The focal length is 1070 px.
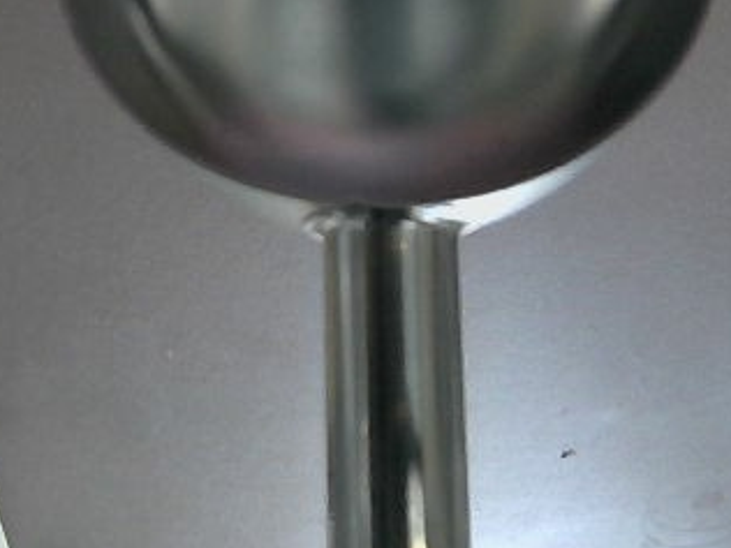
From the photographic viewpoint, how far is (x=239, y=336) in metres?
0.440

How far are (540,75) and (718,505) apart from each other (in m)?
0.487

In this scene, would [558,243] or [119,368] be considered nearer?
[558,243]

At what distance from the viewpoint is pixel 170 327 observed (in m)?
0.433

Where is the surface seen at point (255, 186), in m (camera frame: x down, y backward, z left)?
(-0.009, -0.114, 0.012)

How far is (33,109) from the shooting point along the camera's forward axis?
35.0 cm

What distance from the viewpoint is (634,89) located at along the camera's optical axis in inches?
4.74

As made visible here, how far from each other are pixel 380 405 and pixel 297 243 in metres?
0.303

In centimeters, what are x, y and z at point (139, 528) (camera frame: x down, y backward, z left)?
(12.5, -53.7, 11.1)

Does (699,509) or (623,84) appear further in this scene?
(699,509)

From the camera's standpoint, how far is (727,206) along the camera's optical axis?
40.6cm

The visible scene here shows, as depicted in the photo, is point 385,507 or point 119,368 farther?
point 119,368

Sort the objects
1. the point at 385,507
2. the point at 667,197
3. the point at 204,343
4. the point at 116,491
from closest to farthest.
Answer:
the point at 385,507
the point at 667,197
the point at 204,343
the point at 116,491

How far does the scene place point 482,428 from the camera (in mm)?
495

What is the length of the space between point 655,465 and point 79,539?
282 mm

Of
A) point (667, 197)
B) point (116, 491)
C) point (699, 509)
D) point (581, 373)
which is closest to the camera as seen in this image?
point (667, 197)

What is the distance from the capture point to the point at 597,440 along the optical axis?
20.00 inches

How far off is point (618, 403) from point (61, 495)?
261 millimetres

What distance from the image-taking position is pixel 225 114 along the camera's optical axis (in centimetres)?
11.2

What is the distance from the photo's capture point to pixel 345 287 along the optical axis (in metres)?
0.109

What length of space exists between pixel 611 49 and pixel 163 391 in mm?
372

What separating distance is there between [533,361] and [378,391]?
14.41 inches

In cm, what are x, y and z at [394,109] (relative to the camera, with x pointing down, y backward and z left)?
(-1.7, -10.8, -0.3)
